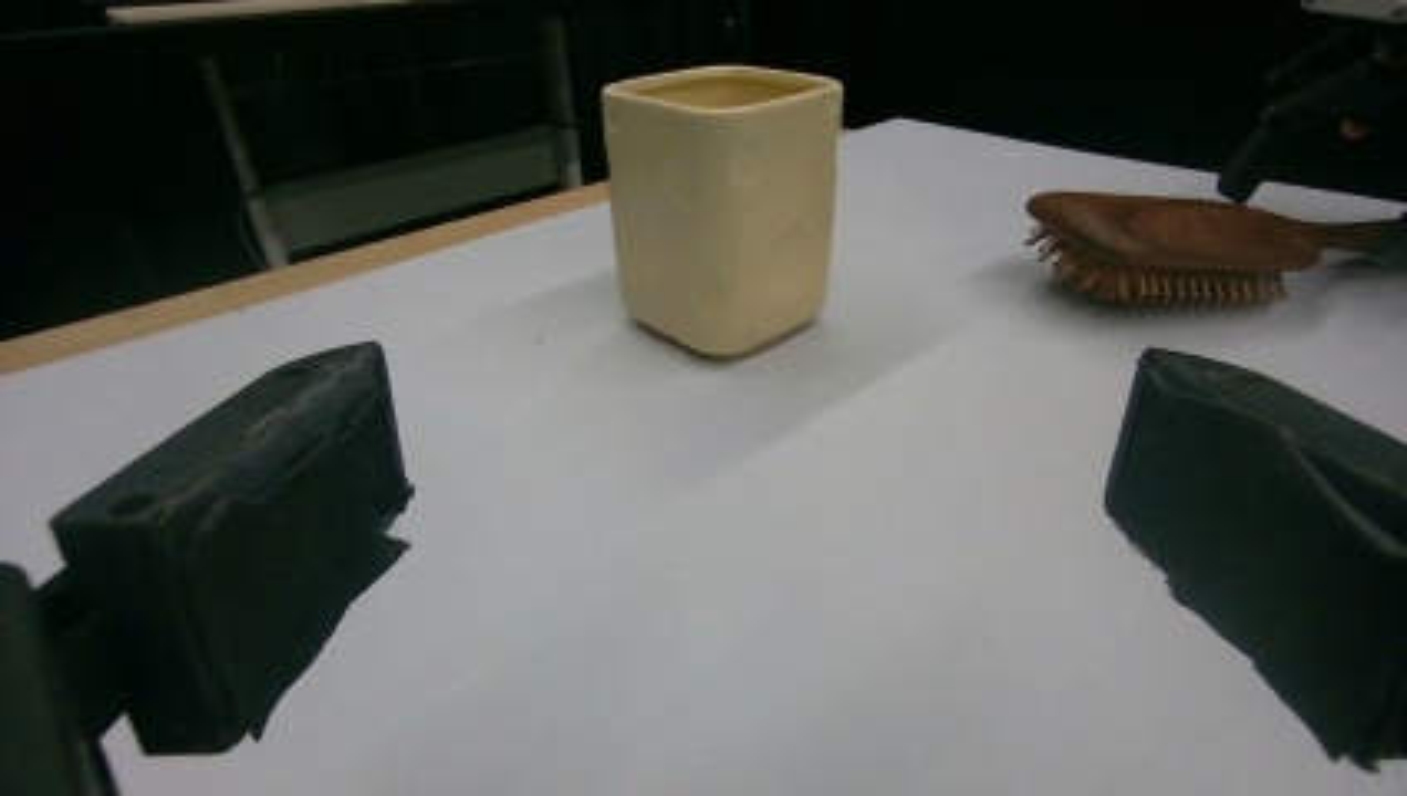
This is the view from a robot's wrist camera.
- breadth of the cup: 0.10m
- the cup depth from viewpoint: 0.27m
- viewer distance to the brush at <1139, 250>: 0.33m
